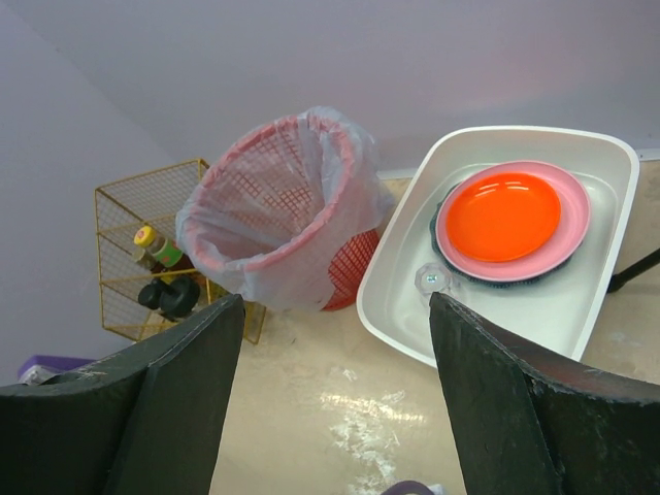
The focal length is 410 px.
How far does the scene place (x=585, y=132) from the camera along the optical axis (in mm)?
530

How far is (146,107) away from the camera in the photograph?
2.682ft

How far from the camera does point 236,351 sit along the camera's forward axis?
14.0cm

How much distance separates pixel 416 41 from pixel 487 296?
0.359 m

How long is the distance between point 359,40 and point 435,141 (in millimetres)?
212

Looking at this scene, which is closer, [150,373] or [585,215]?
[150,373]

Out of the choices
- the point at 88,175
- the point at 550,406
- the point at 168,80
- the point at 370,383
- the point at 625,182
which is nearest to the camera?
the point at 550,406

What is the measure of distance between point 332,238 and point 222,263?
0.136 meters

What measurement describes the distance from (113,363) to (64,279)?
0.822 m

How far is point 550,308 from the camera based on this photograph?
0.509 m

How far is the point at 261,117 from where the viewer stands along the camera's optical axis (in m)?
0.749

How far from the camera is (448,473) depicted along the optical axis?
1.547 feet

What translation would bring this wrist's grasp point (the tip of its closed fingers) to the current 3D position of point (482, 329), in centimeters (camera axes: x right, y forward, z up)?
(3.8, -4.6, -0.1)

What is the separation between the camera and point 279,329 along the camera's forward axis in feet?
2.249

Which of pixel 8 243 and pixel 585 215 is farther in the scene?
pixel 8 243

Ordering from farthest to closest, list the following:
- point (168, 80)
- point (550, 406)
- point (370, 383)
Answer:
1. point (168, 80)
2. point (370, 383)
3. point (550, 406)

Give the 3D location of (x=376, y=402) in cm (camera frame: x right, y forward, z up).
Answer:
(5.3, 55.1, -20.3)

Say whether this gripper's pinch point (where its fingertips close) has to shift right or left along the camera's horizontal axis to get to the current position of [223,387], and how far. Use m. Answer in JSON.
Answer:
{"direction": "left", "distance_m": 0.034}

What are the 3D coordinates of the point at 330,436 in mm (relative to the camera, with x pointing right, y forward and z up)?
(-10, 555, -251)

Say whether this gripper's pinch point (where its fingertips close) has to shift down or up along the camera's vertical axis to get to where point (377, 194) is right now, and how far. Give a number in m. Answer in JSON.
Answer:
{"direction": "up", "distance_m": 0.098}

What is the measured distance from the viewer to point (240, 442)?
61.1cm

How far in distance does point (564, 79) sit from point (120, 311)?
886mm

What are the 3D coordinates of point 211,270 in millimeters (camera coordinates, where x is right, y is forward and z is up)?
(-154, 496, -21)

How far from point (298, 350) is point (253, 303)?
0.139 m

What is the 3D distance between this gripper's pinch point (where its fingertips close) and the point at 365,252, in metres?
0.438

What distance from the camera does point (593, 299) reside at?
422 mm
